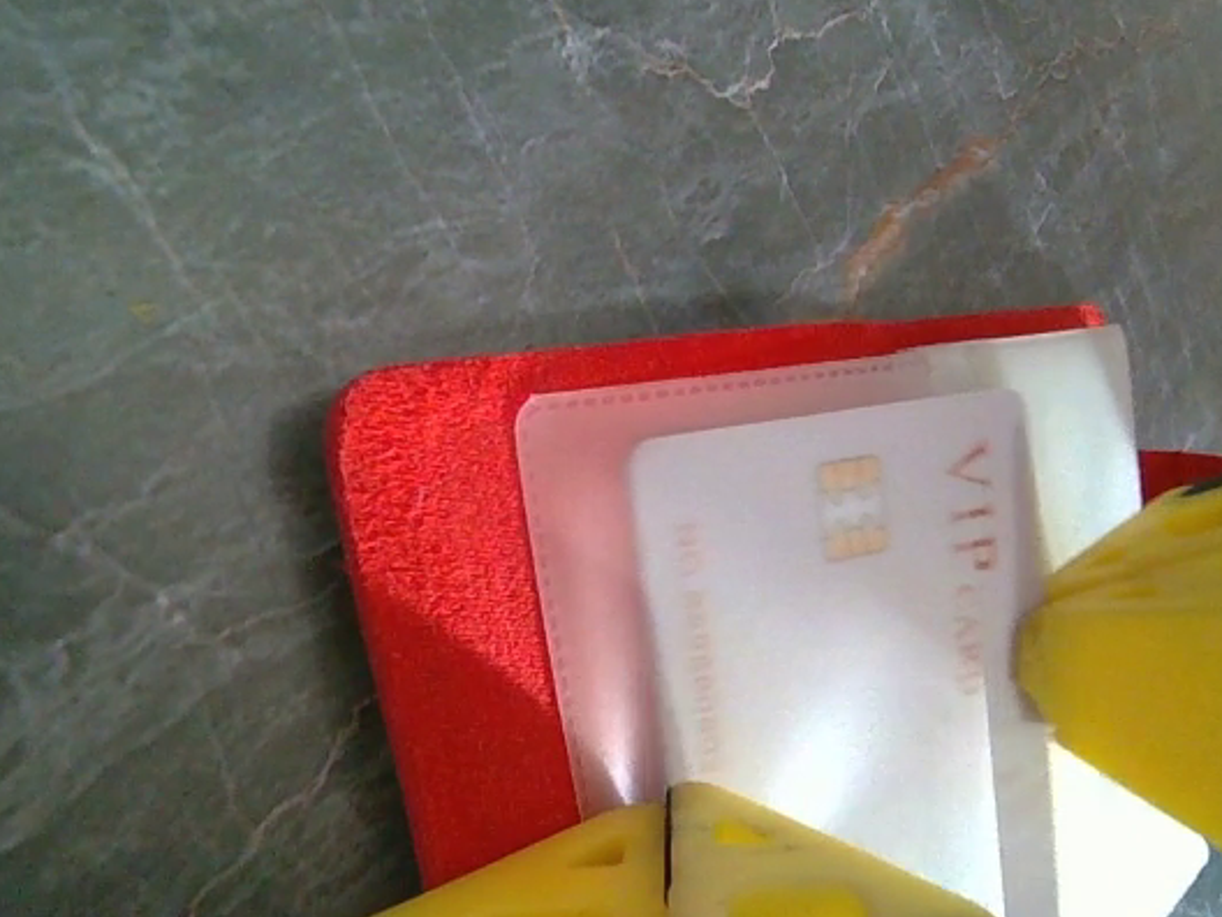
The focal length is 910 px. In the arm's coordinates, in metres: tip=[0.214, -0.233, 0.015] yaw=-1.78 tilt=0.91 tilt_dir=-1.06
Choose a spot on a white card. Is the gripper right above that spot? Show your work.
White card: at (838, 563)
Spot straight below the gripper: (639, 827)
Offset right in the picture ≈ 0.019 m
Offset up in the picture ≈ 0.029 m
Picture right, in the arm's axes = (cos(yaw), sin(yaw)) = (cos(-1.78), sin(-1.78)) = (-0.208, -0.978)
Picture up, in the arm's axes = (-sin(yaw), cos(yaw)) = (0.978, -0.208)
Move = offset right × picture right + offset up × picture up = 0.019 × (-0.208, -0.978) + 0.029 × (0.978, -0.208) = (0.024, -0.025) m
Target = tip + move = (0.214, -0.233) + (0.024, -0.025) = (0.238, -0.258) m
Length of the move = √(0.024² + (-0.025)²) = 0.035 m
Lined up (within 0.02 m)? 0.035 ≥ 0.02, so no
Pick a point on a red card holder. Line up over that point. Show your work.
Red card holder: at (422, 452)
Spot straight below the gripper: (639, 827)
Offset right in the picture ≈ -0.029 m
Offset up in the picture ≈ 0.038 m
Picture right, in the arm's axes = (cos(yaw), sin(yaw)) = (cos(-1.78), sin(-1.78)) = (-0.208, -0.978)
Picture up, in the arm's axes = (-sin(yaw), cos(yaw)) = (0.978, -0.208)
Move = offset right × picture right + offset up × picture up = -0.029 × (-0.208, -0.978) + 0.038 × (0.978, -0.208) = (0.043, 0.020) m
Target = tip + move = (0.214, -0.233) + (0.043, 0.020) = (0.257, -0.213) m
Length of the move = √(0.043² + 0.020²) = 0.047 m
Lined up already (within 0.02 m)? 0.047 ≥ 0.02, so no
